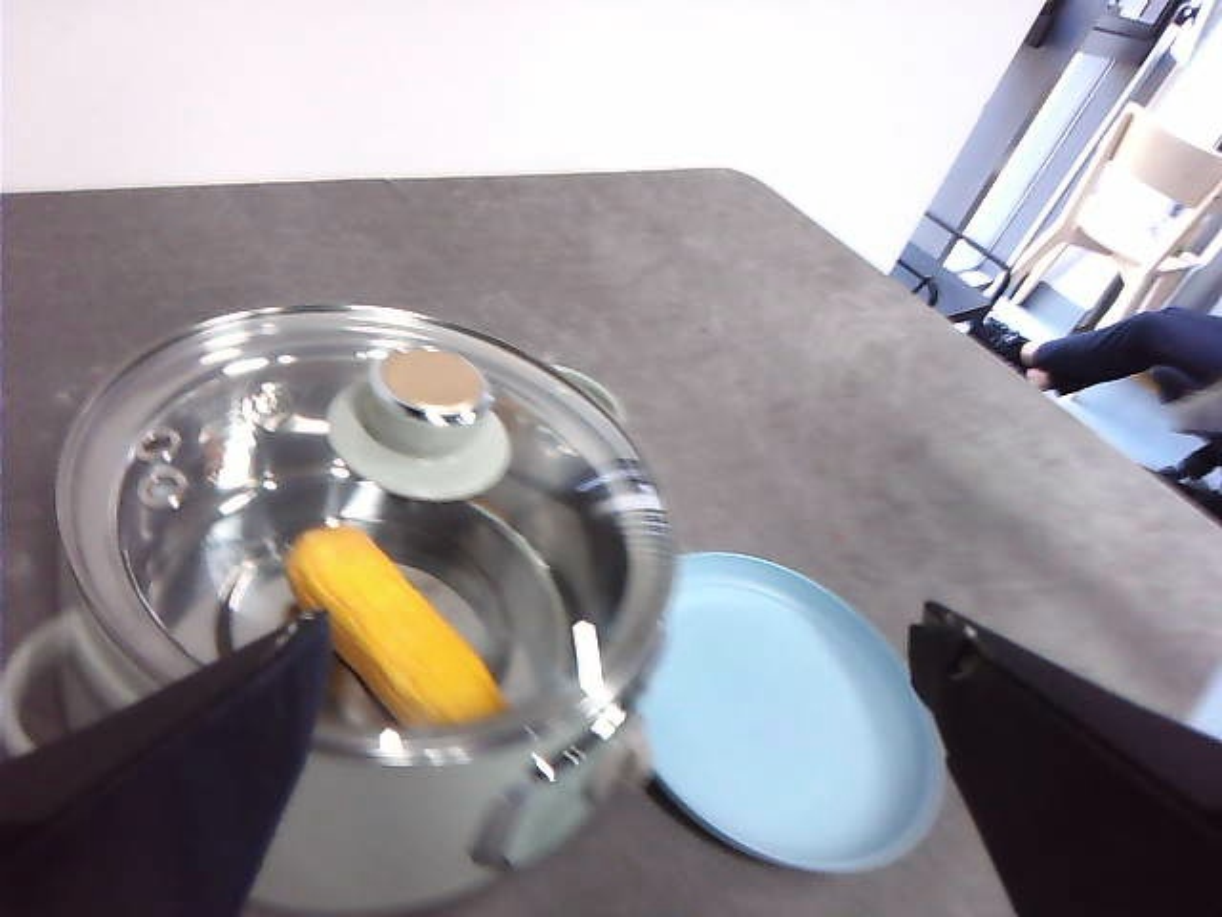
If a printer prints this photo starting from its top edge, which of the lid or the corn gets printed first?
the lid

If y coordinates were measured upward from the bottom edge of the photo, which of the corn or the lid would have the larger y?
the lid

